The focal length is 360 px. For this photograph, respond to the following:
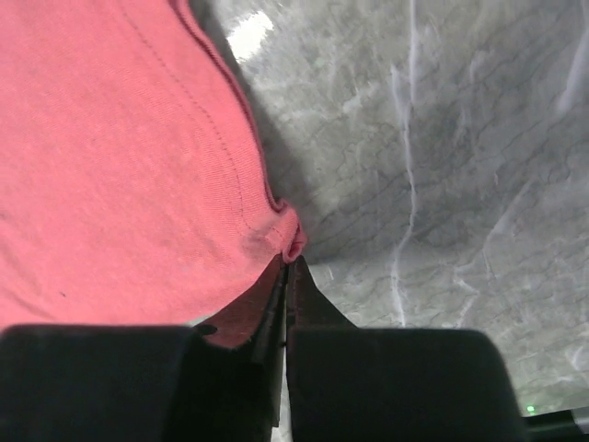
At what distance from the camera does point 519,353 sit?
0.155 meters

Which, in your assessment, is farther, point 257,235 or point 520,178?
point 257,235

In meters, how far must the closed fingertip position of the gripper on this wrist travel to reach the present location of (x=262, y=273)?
0.031

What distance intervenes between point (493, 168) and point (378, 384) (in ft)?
0.350

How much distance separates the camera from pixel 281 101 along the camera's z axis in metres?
0.120

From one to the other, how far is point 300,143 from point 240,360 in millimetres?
93

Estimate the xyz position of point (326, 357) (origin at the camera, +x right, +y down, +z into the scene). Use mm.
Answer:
(2, 12, 32)

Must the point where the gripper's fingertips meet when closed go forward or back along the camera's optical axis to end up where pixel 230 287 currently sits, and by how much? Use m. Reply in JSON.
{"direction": "forward", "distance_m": 0.021}

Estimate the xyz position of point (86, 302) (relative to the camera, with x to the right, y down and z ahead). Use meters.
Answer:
(-0.122, 0.047, 0.202)

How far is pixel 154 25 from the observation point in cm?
11.3

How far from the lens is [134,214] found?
158mm

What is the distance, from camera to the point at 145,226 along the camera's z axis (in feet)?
0.528

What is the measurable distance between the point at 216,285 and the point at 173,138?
0.073m

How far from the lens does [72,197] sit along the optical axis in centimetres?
16.1

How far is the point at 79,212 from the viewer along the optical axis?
0.165 meters

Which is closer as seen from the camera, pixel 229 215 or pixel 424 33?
pixel 424 33

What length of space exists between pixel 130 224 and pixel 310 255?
0.083m

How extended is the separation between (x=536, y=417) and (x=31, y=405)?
21.6 cm

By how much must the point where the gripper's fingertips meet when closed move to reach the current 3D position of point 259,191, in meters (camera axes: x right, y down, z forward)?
(-0.010, -0.029, -0.013)

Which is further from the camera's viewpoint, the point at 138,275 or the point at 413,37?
the point at 138,275

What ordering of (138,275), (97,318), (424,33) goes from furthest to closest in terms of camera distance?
(97,318)
(138,275)
(424,33)

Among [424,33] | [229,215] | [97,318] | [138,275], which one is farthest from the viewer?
[97,318]

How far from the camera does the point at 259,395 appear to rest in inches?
2.42

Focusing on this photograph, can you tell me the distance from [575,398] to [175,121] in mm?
208

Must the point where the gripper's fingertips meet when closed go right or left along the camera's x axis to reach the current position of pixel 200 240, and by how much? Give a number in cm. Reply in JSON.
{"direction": "left", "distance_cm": 3.9}

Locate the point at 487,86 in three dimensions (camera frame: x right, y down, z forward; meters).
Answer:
(0.054, -0.039, 0.105)

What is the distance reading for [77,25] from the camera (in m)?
0.119
